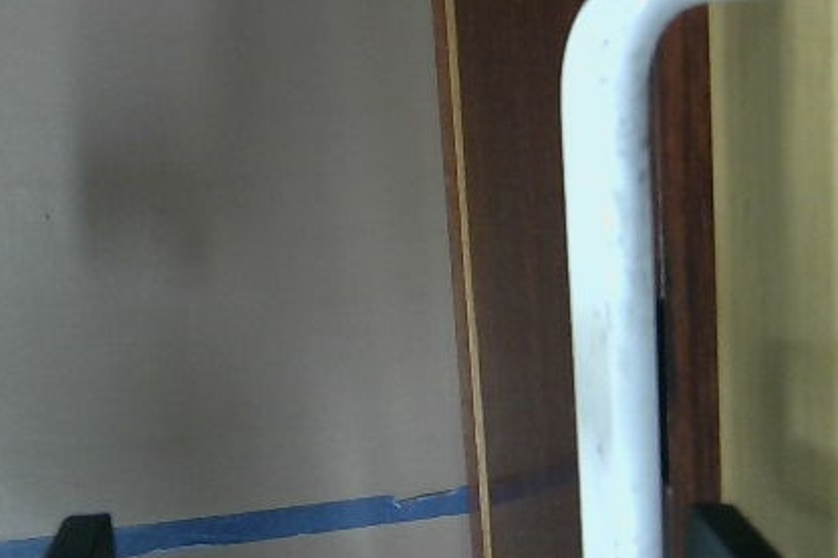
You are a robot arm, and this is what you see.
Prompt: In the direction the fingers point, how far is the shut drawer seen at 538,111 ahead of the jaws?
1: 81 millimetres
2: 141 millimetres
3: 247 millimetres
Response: 1: 81 millimetres

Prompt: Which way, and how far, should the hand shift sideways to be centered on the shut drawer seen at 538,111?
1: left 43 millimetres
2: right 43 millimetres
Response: 2: right 43 millimetres

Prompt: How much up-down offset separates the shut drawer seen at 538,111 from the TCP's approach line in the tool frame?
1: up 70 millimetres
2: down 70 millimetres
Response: 1: up 70 millimetres

